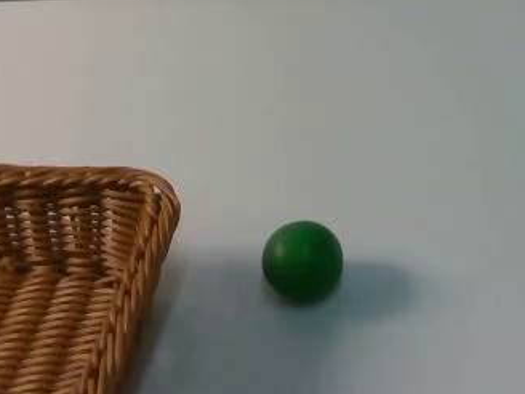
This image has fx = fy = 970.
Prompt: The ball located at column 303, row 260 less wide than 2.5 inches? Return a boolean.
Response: true

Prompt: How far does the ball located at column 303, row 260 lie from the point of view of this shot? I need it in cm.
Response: 52.0 centimetres

